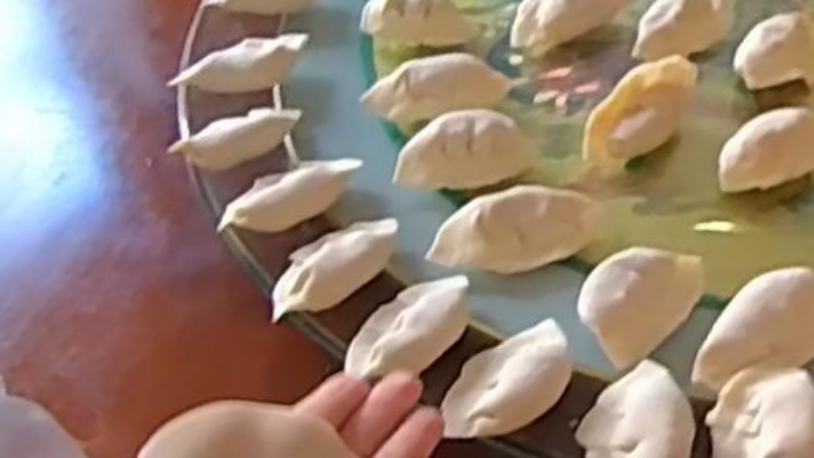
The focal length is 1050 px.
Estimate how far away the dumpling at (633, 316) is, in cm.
45.3
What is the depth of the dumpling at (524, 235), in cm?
48.7
